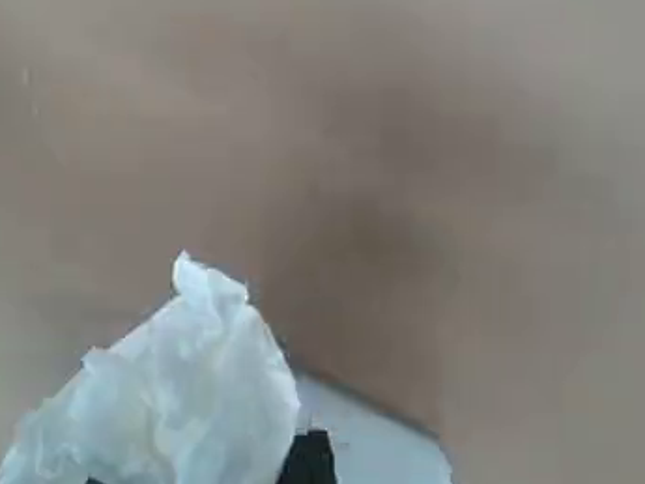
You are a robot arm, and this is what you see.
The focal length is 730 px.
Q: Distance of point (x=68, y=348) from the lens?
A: 377 millimetres
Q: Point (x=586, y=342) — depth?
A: 353 millimetres
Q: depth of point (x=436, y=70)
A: 300 millimetres
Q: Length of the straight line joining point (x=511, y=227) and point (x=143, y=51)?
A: 179 millimetres
